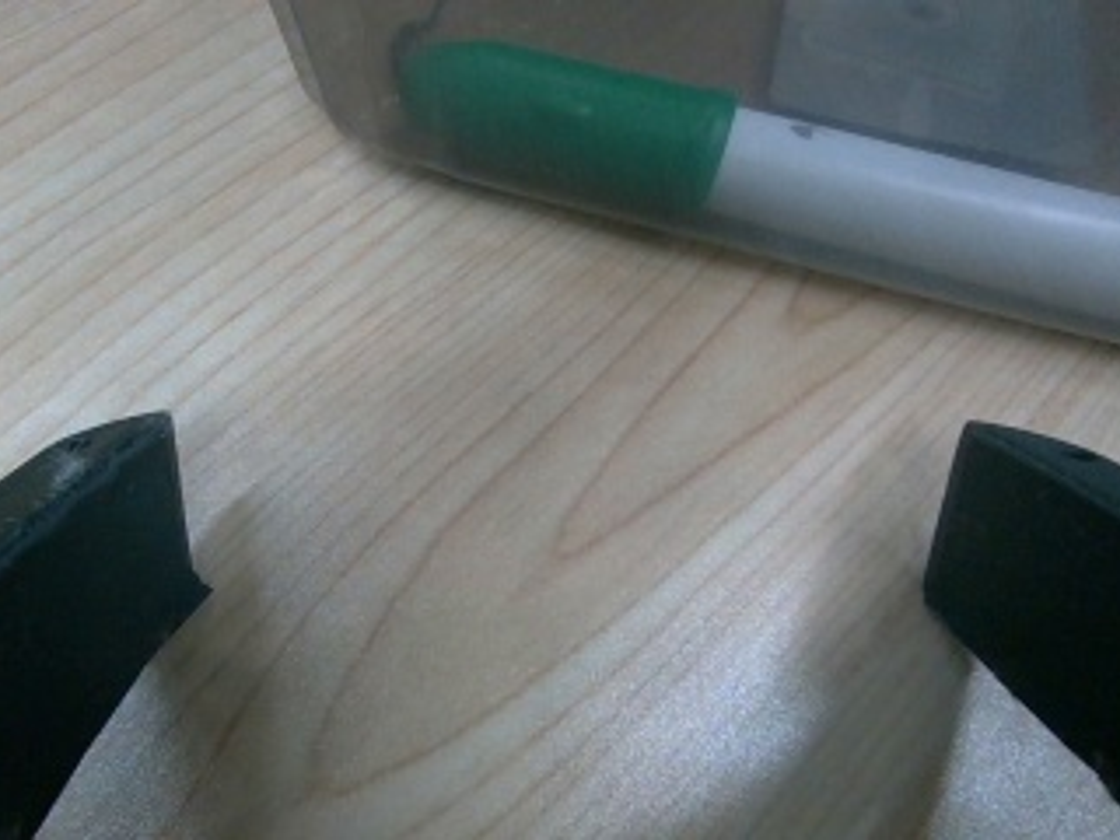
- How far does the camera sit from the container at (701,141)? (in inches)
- 4.0 in
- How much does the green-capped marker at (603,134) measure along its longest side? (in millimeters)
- 46 mm
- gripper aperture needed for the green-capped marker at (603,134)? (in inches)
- 0.7 in
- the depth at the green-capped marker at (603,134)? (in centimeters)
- 10.5 cm
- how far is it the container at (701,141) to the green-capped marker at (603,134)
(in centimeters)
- 1.3 cm
